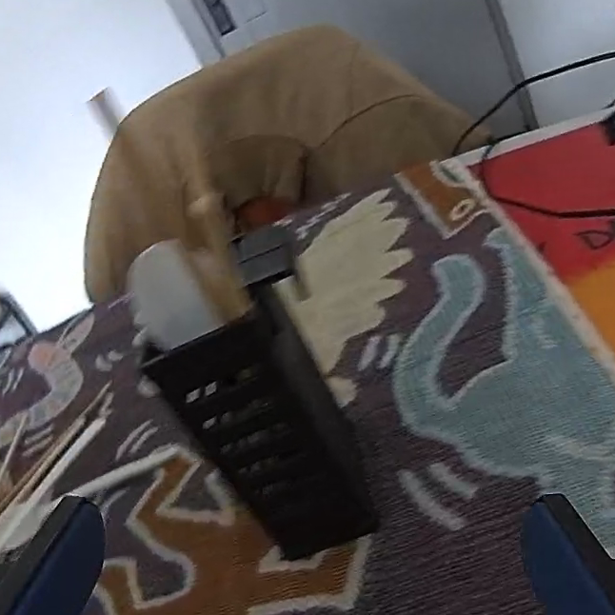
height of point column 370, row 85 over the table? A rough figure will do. approximately 0.07m
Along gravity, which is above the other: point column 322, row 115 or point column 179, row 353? point column 179, row 353
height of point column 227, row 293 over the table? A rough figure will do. approximately 0.13m
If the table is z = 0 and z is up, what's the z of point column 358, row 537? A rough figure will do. approximately 0.00m
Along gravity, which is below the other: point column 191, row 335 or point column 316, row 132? point column 316, row 132
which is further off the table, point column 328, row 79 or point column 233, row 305 point column 233, row 305
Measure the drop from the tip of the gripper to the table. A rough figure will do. approximately 0.11m
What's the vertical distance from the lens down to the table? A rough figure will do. approximately 0.20m
